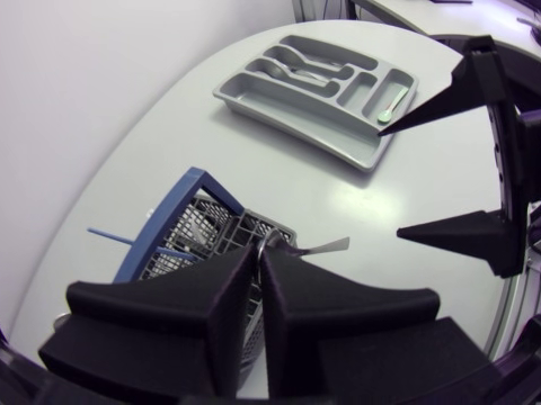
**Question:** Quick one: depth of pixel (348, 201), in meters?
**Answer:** 0.381

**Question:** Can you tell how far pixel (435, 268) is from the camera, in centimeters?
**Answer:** 30.3

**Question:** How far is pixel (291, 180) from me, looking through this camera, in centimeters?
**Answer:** 42.1

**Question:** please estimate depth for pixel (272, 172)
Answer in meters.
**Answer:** 0.437

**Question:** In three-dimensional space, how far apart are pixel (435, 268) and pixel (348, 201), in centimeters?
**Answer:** 17.0

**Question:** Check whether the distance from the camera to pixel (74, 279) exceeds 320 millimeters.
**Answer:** yes

